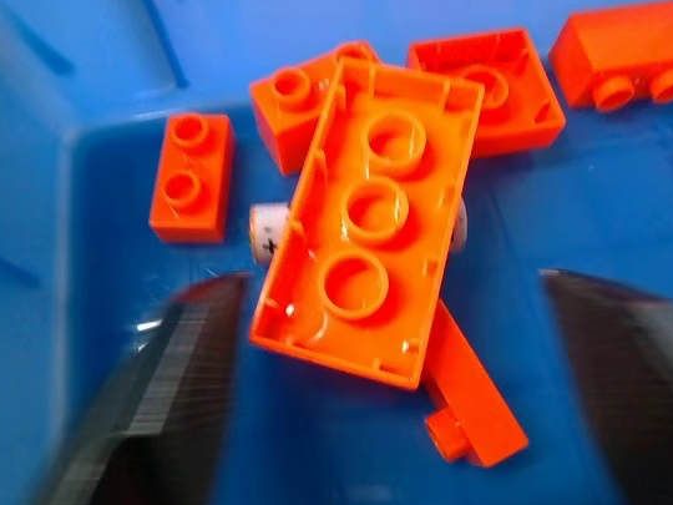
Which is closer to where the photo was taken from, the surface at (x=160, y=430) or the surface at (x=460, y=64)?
surface at (x=160, y=430)
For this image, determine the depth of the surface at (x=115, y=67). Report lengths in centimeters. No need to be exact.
13
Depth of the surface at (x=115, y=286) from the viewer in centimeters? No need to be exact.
12
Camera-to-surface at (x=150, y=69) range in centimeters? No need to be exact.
13
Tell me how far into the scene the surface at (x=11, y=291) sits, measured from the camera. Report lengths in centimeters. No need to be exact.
11
